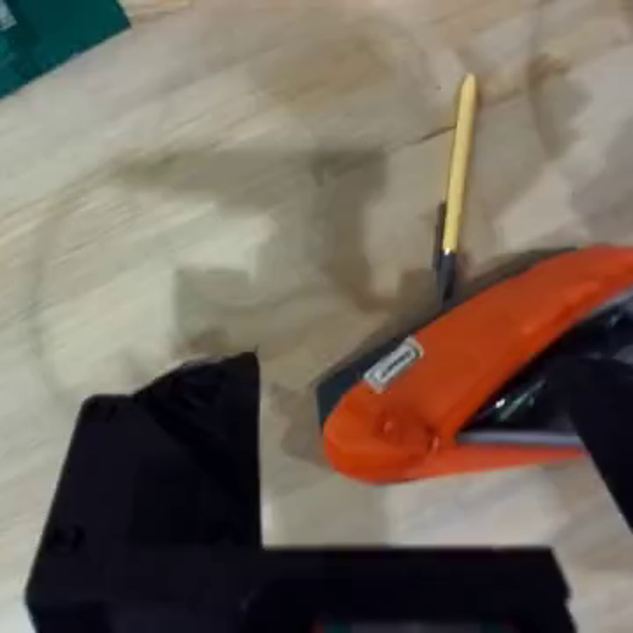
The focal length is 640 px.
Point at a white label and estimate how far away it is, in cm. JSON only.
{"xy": [405, 354], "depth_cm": 39.0}
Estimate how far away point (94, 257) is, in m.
0.418
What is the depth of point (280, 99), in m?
0.415
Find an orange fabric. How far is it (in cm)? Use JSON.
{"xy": [391, 429], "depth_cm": 35.4}
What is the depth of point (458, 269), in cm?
43.1
